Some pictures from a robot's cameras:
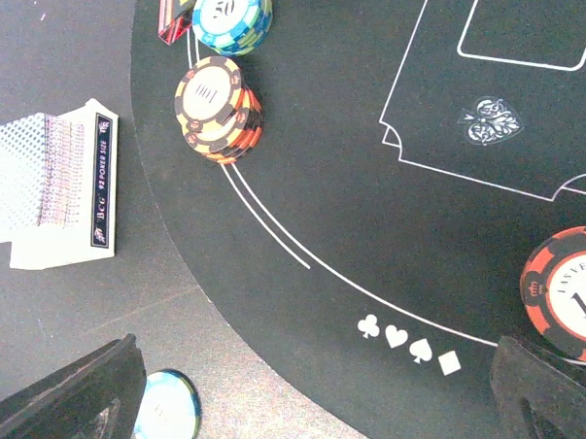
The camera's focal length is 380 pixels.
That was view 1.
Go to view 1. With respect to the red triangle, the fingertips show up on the right side of the frame.
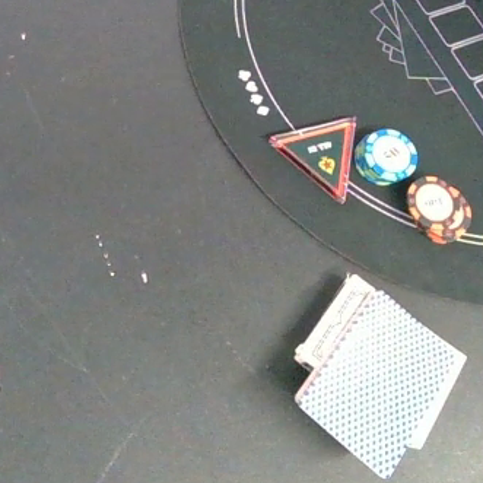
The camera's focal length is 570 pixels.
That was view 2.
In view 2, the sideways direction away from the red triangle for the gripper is left.
